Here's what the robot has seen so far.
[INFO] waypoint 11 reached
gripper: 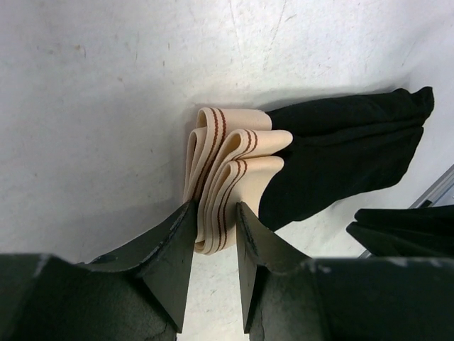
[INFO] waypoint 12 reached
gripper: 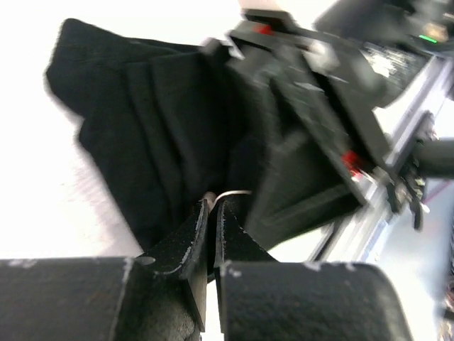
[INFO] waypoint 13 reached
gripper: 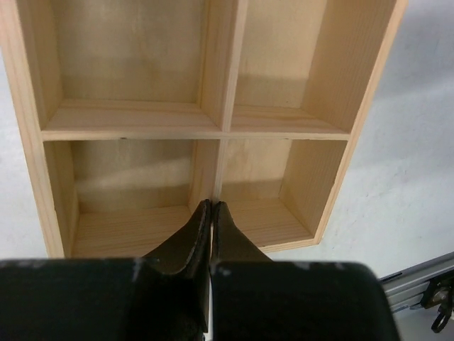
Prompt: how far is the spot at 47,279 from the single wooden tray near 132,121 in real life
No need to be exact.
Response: Roughly 10 centimeters

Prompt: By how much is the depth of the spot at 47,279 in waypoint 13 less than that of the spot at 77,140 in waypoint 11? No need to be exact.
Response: 7 centimeters

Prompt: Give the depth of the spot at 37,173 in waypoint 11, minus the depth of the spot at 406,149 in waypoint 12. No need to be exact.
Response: -32 centimeters

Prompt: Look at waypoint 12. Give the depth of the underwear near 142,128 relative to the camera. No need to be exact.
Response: Roughly 15 centimeters

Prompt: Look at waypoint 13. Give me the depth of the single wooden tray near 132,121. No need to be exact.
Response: Roughly 13 centimeters

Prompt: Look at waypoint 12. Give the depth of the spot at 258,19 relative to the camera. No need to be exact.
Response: Roughly 12 centimeters

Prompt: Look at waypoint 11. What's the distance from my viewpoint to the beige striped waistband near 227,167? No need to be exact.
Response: Roughly 13 centimeters

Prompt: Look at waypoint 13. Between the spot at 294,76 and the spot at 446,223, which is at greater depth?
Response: The spot at 446,223

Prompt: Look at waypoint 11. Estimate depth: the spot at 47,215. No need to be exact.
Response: Roughly 11 centimeters

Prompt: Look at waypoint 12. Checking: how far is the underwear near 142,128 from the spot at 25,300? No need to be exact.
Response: Roughly 13 centimeters

